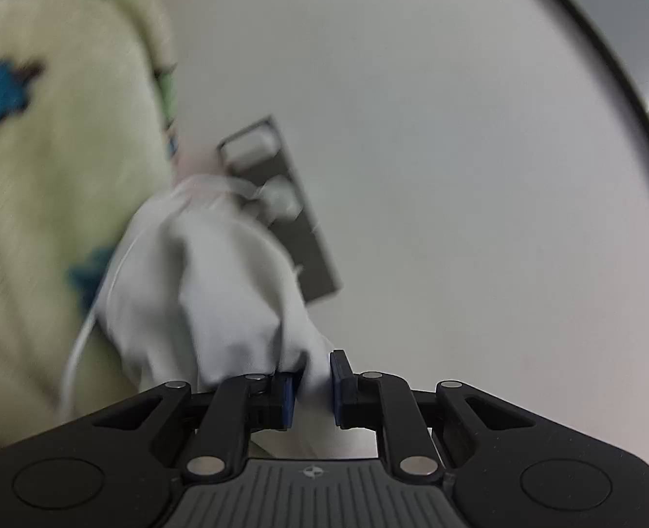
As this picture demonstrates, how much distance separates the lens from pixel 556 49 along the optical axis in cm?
43.0

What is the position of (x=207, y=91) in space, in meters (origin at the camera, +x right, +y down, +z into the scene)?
(-0.189, -0.282, 0.523)

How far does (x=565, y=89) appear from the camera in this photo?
0.431 metres

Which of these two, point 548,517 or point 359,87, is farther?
point 359,87

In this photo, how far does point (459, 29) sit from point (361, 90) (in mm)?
203

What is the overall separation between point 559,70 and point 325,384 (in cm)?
60.3

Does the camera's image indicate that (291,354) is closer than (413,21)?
Yes

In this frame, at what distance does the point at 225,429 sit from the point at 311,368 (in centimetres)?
5.4

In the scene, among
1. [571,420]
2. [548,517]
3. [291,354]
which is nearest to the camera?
[548,517]

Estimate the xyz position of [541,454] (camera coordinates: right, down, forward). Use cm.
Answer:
(4.5, 3.8, 5.7)

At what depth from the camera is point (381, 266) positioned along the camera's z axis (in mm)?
478

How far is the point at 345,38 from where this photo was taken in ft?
1.590

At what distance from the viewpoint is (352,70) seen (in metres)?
0.483

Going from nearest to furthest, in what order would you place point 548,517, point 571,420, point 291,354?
point 548,517 < point 291,354 < point 571,420

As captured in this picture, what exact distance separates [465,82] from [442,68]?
0.129 feet

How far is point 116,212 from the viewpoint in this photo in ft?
0.550

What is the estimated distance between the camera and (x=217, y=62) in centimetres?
52.5

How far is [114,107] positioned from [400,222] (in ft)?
1.240

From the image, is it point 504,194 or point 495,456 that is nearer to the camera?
point 495,456

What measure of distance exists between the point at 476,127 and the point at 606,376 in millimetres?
439

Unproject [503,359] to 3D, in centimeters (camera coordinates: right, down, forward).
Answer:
(25.3, 13.2, 45.7)

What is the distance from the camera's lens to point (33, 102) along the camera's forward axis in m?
0.133

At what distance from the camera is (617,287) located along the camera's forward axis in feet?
1.396
